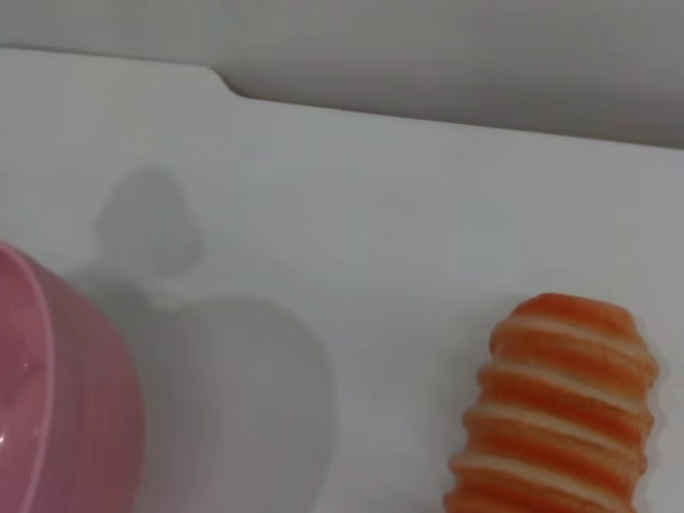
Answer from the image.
The spot at pixel (73, 244) has a depth from the camera of 0.402 meters.
The estimated distance from the spot at pixel (162, 266) to the spot at pixel (295, 164) is 0.095 meters.
The straight-line distance between the spot at pixel (205, 148) and the spot at pixel (263, 230) is 0.091 meters.
In the real scene, the spot at pixel (73, 244) and the spot at pixel (271, 377) are separated by 0.180 meters, point to point.
Ranking the spot at pixel (162, 266) and the spot at pixel (271, 377) by depth, the farther comes out as the spot at pixel (162, 266).
The spot at pixel (205, 148) has a depth from the camera of 0.412 meters.
The depth of the spot at pixel (295, 164) is 0.376 meters.
Ranking the spot at pixel (436, 341) and the spot at pixel (263, 230) by depth, the farther comes out as the spot at pixel (263, 230).
